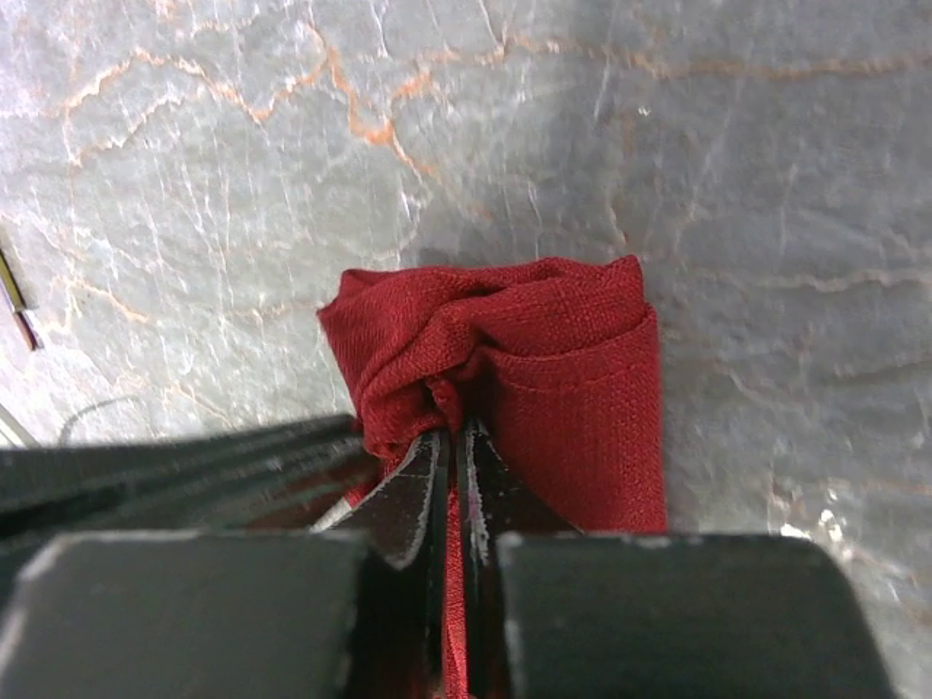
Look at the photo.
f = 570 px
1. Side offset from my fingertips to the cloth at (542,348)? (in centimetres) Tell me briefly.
About 1.8 cm to the right, I think.
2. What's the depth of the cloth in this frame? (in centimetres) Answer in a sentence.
It's 11.9 cm away.
